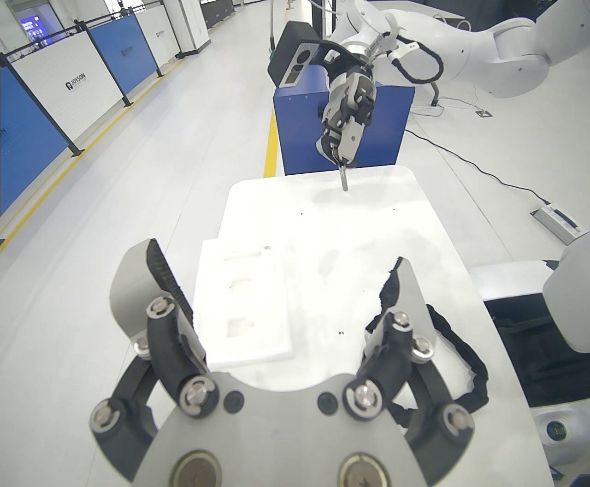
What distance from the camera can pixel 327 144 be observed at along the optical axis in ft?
0.965

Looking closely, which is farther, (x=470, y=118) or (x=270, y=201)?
(x=470, y=118)

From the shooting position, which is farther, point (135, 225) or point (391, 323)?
point (135, 225)

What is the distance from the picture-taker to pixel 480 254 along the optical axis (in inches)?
44.13

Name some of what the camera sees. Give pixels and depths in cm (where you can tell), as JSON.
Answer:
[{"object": "lock", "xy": [460, 350], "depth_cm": 36.1}, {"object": "small metal key", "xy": [344, 179]}, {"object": "blue cabinet", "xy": [295, 139], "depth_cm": 73.0}]

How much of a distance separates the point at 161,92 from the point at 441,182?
4.291 m

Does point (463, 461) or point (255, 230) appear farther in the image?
point (255, 230)

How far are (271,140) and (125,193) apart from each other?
1.428 m

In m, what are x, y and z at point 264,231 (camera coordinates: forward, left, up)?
(0.619, 0.049, 0.044)

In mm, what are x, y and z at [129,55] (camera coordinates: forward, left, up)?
(3412, 2573, 3226)

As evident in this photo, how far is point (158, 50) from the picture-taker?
13.587 ft

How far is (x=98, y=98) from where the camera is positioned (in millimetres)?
2924

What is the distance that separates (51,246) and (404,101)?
2.478 meters

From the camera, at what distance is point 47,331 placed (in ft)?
3.908

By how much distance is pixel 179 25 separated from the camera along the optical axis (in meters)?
4.478

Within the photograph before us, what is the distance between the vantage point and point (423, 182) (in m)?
1.506

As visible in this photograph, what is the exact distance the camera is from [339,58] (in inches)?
11.40

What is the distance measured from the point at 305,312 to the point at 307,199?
0.352m
